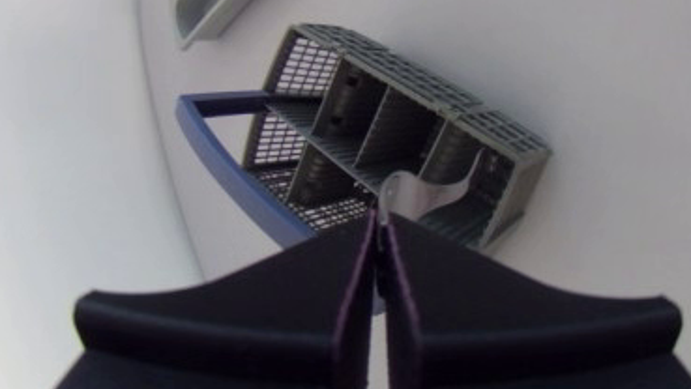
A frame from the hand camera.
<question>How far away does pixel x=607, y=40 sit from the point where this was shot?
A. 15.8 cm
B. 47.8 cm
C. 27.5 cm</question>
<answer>C</answer>
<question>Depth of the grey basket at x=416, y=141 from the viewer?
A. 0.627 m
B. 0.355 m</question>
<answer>B</answer>
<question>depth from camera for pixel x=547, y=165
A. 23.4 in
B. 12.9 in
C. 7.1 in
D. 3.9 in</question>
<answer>B</answer>
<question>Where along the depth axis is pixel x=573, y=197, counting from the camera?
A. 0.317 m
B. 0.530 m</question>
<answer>A</answer>
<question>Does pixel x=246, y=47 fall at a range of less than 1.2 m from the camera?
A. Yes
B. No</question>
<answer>A</answer>
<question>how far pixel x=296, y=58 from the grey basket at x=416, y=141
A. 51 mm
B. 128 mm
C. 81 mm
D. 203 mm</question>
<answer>B</answer>
